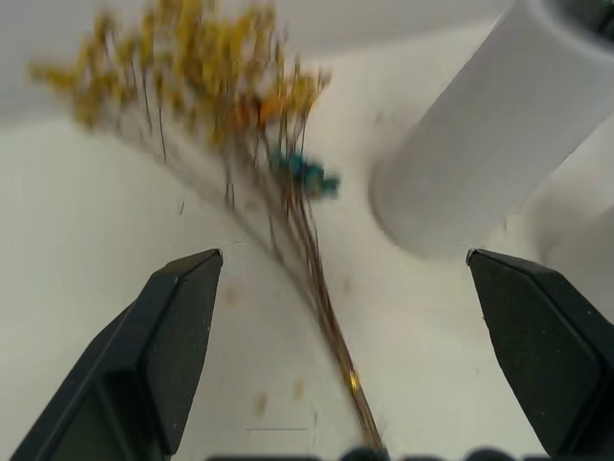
Which lies at the greater depth: point (x=244, y=121) or point (x=393, y=415)? Reply in plain English.
Answer:
Point (x=244, y=121) is further away.
What is the depth value of point (x=335, y=181)? Give it in cm. Reply in plain English.
Answer:
That's 26.1 cm.
Estimate the true distance between point (x=190, y=227) and point (x=244, y=121). Give it in cm. Reply in plain English.
Answer:
~7.8 cm
Give the 3D distance separating point (x=393, y=415) and point (x=572, y=425). Give it in cm. Reply in plain English.
Answer:
14.8 cm or so.
depth from camera for point (x=572, y=425)
Give it in cm. Reply in plain English.
Answer:
About 6.5 cm from the camera.
which one is more distant point (x=190, y=227) or point (x=324, y=408)
Reply in plain English.
Answer:
Point (x=190, y=227) lies farther out.
What depth does the camera see point (x=99, y=157) at? Give it in cm. Reply in plain English.
Answer:
It's 23.5 cm away.
